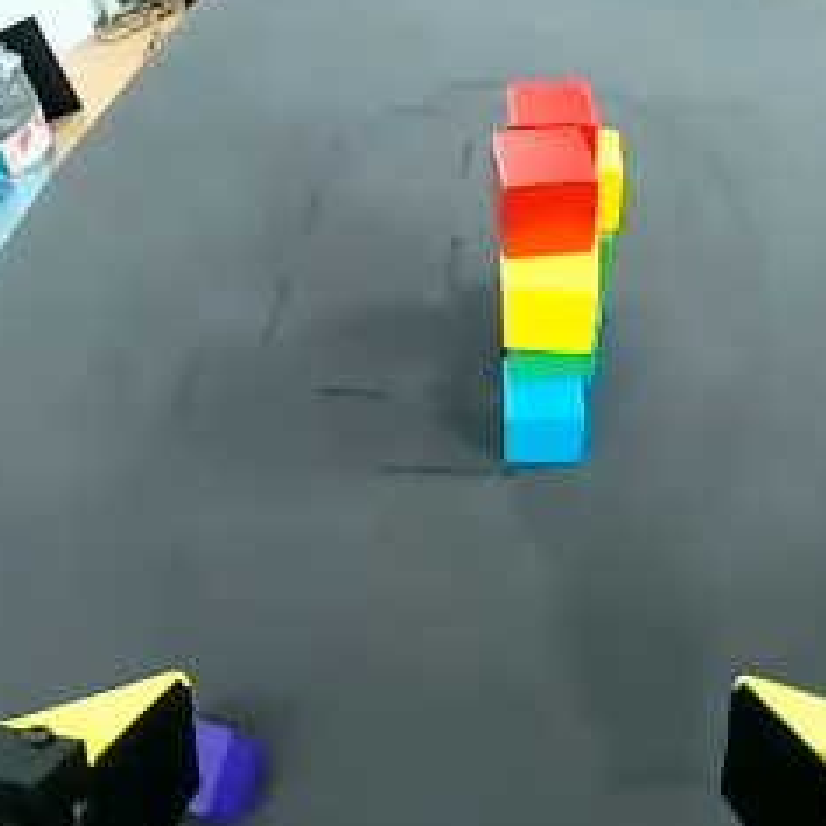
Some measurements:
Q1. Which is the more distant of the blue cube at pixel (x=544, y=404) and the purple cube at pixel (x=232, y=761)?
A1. The blue cube.

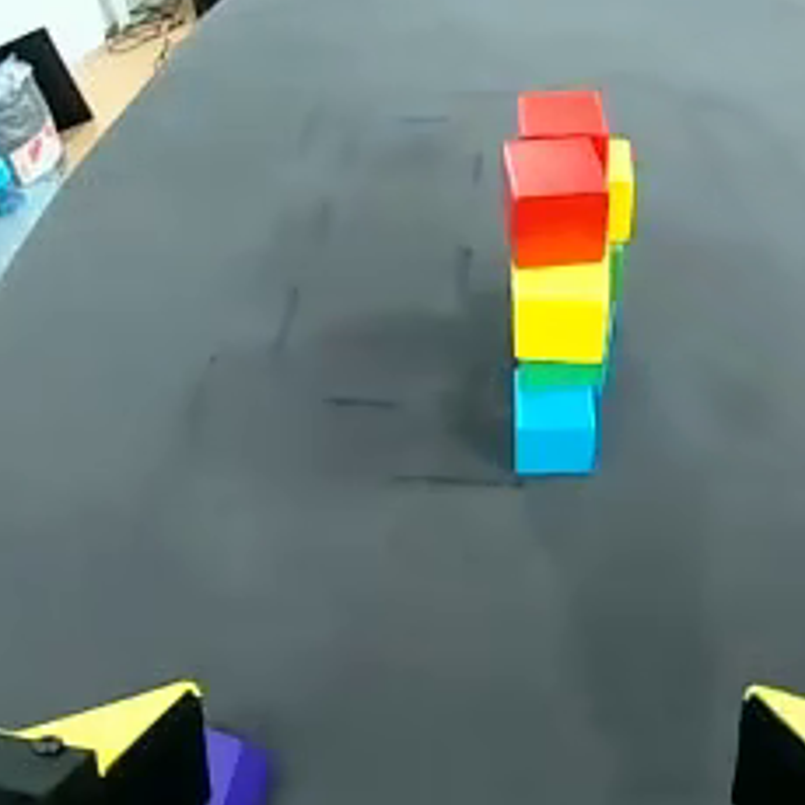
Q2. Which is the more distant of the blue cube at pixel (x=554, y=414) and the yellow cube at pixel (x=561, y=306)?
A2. The blue cube.

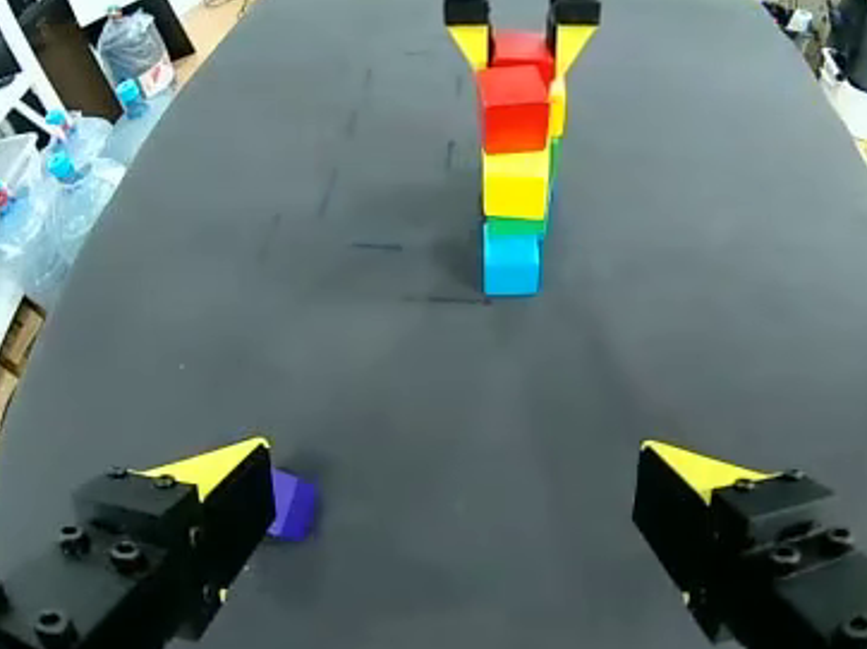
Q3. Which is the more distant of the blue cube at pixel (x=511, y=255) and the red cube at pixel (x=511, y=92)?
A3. The blue cube.

